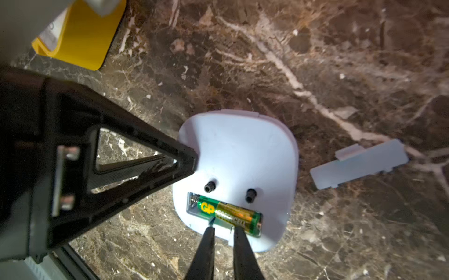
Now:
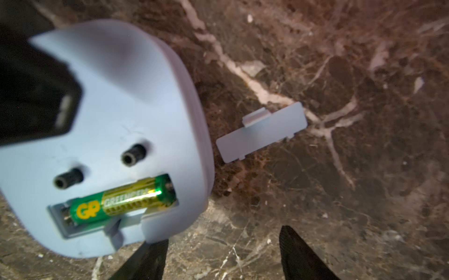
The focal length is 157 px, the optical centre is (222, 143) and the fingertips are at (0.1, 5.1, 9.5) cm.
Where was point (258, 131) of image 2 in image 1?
[352, 164]
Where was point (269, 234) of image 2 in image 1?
[366, 265]
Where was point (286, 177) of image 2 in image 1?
[385, 209]
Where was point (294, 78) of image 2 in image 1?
[389, 118]
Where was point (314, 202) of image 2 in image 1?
[424, 240]
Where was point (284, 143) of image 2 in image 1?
[381, 176]
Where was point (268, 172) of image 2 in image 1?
[363, 202]
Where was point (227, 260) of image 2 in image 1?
out of view
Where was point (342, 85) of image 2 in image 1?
out of view
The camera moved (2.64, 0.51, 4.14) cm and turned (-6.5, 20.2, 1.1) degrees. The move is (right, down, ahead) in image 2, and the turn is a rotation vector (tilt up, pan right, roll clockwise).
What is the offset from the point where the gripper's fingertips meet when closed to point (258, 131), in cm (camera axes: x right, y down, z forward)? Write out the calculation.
Match in image 1: (352, 164)
Lens distortion: small
With the camera's turn undone = (352, 164) rotated by (6.5, -20.2, -1.1) degrees = (277, 142)
Disparity in x = 277 − 258 = 19 px
Pixels from centre = 277 − 222 = 55 px
Depth = (focal length × move right − pixels from centre × move ahead) ÷ disparity = (157 × 2.64 − 55 × 4.14) ÷ 19 = (414.48 − 227.7) ÷ 19 = 186.78 ÷ 19 = 9.8 cm
Right of the camera = (x − centre x) × depth ÷ focal length = (258 − 222) × 9.8 ÷ 157 = 2.2 cm
Down from the camera = (y − centre y) × depth ÷ focal length = (131 − 143) × 9.8 ÷ 157 = -0.7 cm
From the fingertips = (right, down, depth) − fingertips = (2.2, -0.7, 9.8) − (0.1, 5.1, 9.5) = (2.1, -5.8, 0.3) cm
If I closed now, would that point be between the fingertips? no
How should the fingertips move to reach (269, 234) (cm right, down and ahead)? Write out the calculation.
Match in image 1: (366, 265)
Lens distortion: small, but non-square pixels can throw off triangulation
Depth by eye ≈ 11.8 cm
Right of the camera ≈ 3.6 cm
Down from the camera ≈ 6.4 cm
From the fingertips = (right, down, depth) − fingertips = (3.6, 6.4, 11.8) − (0.1, 5.1, 9.5) = (3.5, 1.3, 2.3) cm
If I closed now, would that point be between the fingertips? no
